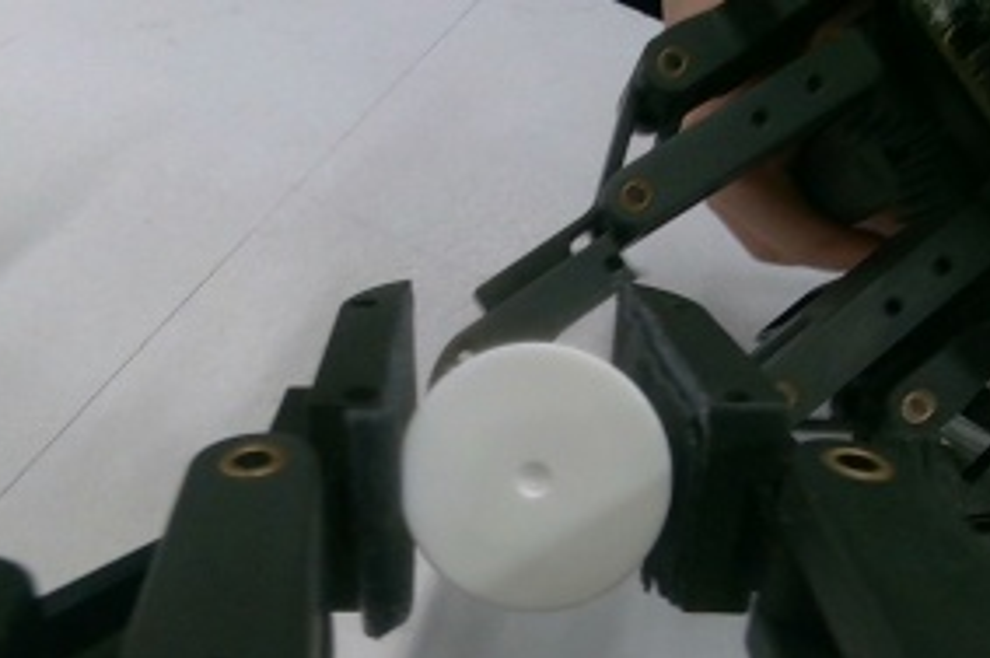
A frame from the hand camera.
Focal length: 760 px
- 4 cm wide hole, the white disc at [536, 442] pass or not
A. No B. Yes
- B
